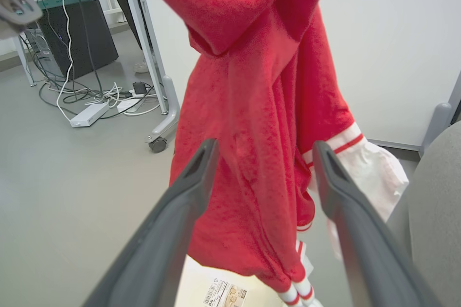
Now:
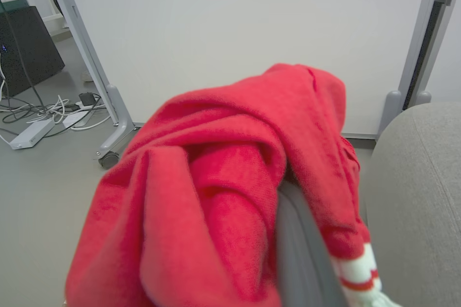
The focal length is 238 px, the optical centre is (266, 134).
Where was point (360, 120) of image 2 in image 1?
[404, 130]
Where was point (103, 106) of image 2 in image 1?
[153, 95]
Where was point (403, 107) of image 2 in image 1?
[451, 121]
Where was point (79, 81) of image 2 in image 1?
[130, 72]
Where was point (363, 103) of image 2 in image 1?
[410, 113]
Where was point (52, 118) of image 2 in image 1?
[107, 102]
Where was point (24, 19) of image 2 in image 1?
[89, 12]
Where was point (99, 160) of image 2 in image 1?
[149, 143]
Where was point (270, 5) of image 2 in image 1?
[327, 10]
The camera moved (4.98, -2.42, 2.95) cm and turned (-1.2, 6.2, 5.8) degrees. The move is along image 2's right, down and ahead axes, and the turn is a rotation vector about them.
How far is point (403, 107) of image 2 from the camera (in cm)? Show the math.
Same point in image 1: (451, 121)
Lens distortion: small
Corrected for the turn = (451, 121) rotated by (1.2, -6.2, -5.8) degrees = (411, 101)
Disparity in x = 411 - 403 = 8 px, too small to triangulate
Estimated depth: about 72.7 cm
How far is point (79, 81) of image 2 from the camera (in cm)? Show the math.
Same point in image 1: (130, 72)
Lens distortion: too large to triangulate
Estimated depth: about 159.9 cm
